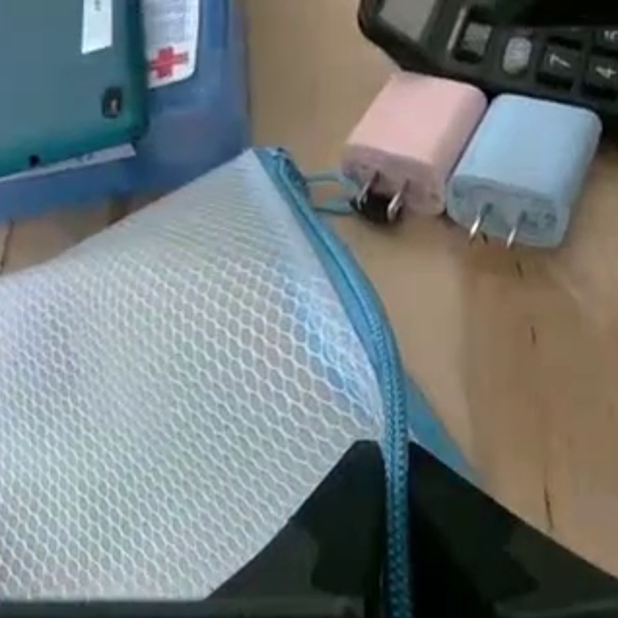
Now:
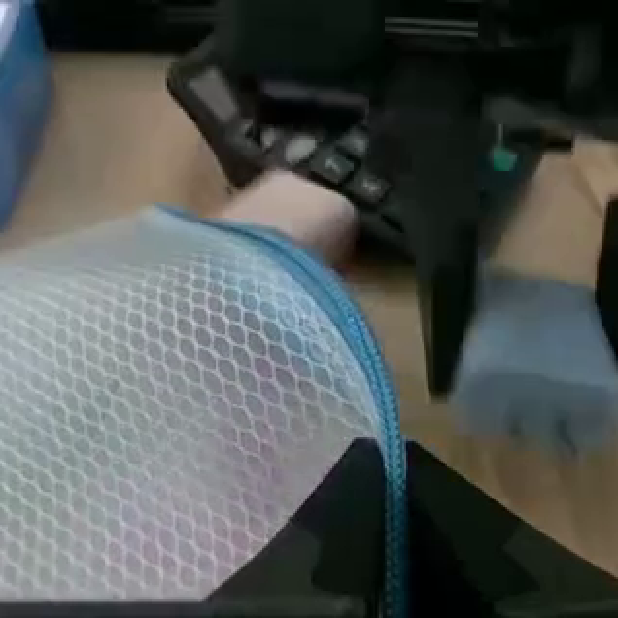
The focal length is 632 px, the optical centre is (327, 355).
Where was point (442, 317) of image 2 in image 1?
moved
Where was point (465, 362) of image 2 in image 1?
moved
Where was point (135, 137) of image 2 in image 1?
[335, 42]
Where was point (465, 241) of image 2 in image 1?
moved
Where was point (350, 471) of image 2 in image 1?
on the gripper
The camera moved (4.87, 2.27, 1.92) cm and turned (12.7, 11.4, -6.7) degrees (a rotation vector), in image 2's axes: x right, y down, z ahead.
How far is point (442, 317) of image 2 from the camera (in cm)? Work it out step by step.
In image 1: it moved, so can't triangulate
Depth ≈ 16.7 cm
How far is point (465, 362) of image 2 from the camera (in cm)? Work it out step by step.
In image 1: it moved, so can't triangulate
Depth ≈ 16.3 cm
